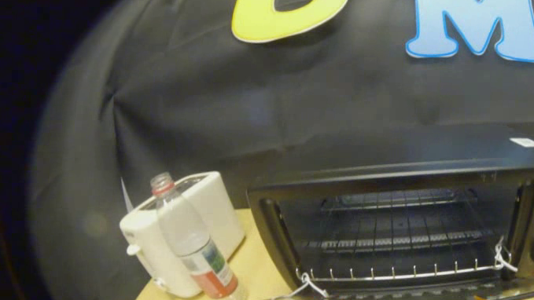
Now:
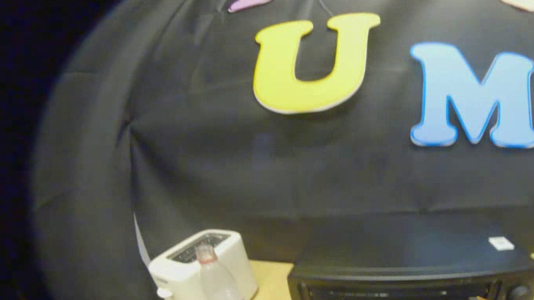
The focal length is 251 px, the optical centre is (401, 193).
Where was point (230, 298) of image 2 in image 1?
[195, 242]
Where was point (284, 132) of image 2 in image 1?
[265, 62]
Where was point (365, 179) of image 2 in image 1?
[358, 99]
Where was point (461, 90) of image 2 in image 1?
[457, 7]
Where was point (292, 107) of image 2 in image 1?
[273, 34]
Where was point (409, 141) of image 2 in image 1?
[404, 55]
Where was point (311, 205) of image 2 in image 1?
[299, 135]
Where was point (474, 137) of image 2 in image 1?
[478, 50]
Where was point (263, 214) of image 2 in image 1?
[249, 151]
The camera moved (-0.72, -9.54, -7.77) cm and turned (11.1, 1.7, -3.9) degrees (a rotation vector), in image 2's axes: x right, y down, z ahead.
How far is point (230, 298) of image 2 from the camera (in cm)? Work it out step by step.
Match in image 1: (195, 242)
Lens distortion: too large to triangulate
Estimated depth ≈ 28.0 cm
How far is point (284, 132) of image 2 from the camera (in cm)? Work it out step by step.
Match in image 1: (265, 62)
Lens distortion: too large to triangulate
Estimated depth ≈ 55.1 cm
